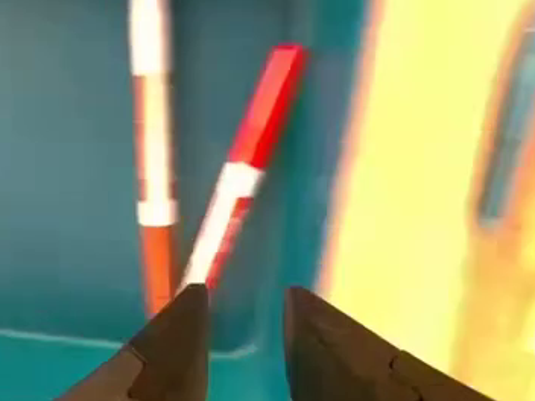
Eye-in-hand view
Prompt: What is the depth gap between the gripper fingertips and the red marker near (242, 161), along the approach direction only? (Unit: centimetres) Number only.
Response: 9.0

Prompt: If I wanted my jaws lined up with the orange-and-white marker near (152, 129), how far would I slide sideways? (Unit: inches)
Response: left: 1.3

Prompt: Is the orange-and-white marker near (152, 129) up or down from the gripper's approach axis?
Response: up

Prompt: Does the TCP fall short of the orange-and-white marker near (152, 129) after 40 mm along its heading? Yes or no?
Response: Yes

